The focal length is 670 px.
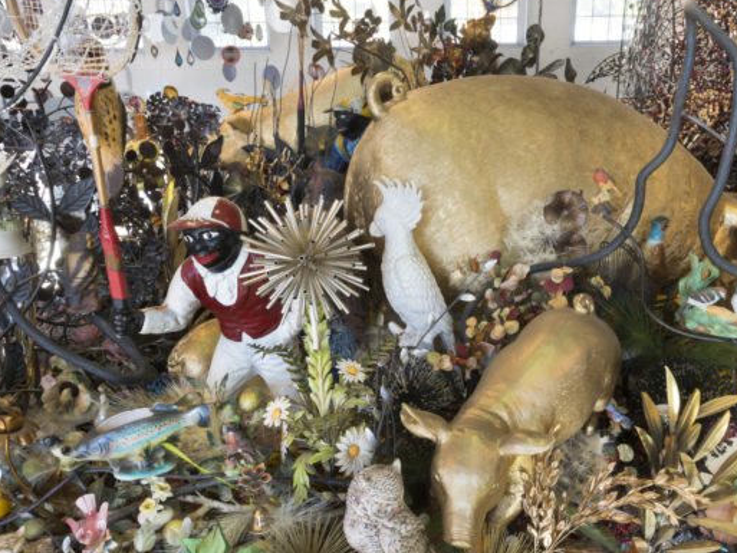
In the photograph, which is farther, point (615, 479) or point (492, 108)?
point (492, 108)

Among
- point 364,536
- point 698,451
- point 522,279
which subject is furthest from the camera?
point 522,279

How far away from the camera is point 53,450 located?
915 millimetres

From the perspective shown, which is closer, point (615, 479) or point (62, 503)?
point (615, 479)

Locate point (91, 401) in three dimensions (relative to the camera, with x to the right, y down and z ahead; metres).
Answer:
(-0.45, 0.21, 1.14)

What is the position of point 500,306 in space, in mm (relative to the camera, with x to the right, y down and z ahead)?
(215, 49, 1065)

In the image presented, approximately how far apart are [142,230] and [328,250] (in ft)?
1.77

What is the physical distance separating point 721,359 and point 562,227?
0.34m

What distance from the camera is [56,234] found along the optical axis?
1146 mm

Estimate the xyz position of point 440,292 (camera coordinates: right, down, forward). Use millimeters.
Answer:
(121, 26, 1099)

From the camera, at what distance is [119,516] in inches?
37.1

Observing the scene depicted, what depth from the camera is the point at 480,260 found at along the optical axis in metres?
1.11

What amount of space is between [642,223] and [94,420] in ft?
3.20

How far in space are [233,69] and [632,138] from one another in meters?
1.10

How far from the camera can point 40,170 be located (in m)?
1.30

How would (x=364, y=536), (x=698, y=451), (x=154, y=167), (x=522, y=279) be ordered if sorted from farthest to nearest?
(x=154, y=167) → (x=522, y=279) → (x=698, y=451) → (x=364, y=536)

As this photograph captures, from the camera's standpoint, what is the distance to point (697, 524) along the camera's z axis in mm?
854

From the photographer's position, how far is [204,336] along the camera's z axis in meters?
1.21

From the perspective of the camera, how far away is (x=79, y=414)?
113 cm

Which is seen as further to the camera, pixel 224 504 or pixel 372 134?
pixel 372 134

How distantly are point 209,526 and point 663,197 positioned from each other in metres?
0.89

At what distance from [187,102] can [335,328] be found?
0.67 meters

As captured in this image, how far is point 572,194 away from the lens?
105 cm
